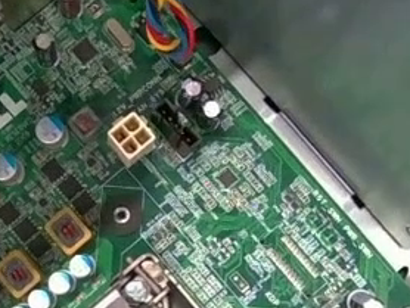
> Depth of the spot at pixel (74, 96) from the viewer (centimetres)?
17.3 cm
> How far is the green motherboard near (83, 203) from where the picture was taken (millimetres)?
166 mm
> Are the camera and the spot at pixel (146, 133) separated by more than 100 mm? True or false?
true
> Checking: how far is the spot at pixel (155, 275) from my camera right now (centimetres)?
16.1 cm
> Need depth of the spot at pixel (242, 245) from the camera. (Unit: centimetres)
17.1 cm
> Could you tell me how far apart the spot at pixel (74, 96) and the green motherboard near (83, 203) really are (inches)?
1.3 in
